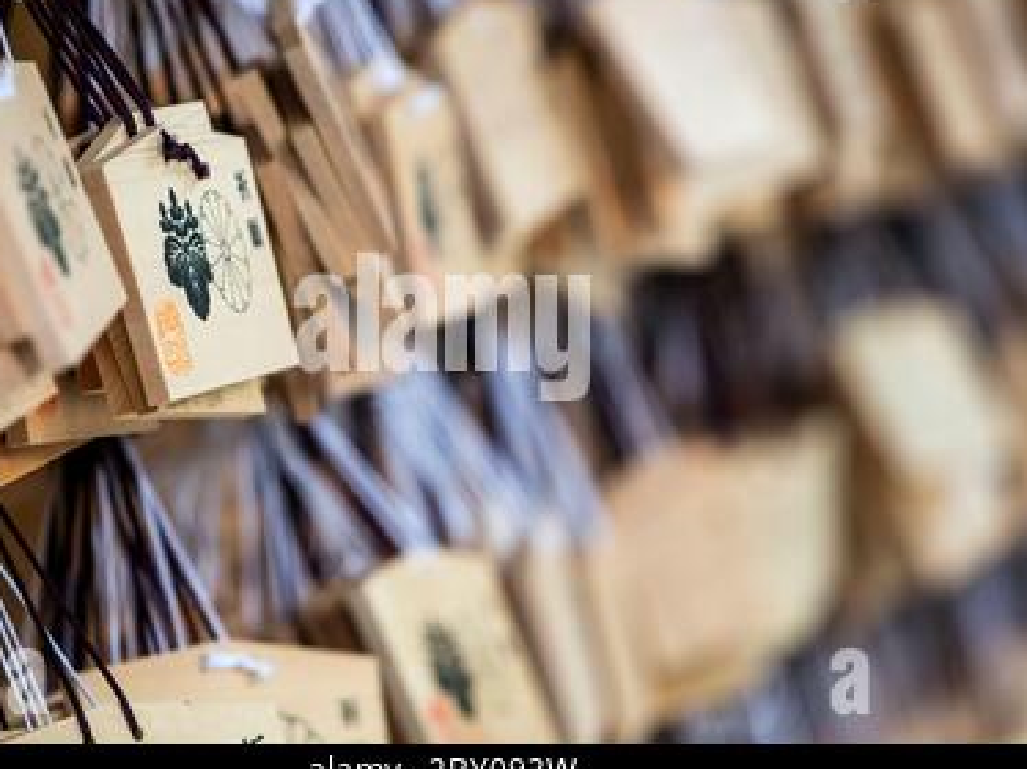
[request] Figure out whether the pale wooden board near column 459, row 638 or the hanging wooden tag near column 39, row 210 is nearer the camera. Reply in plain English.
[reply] Pretty sure it's the hanging wooden tag.
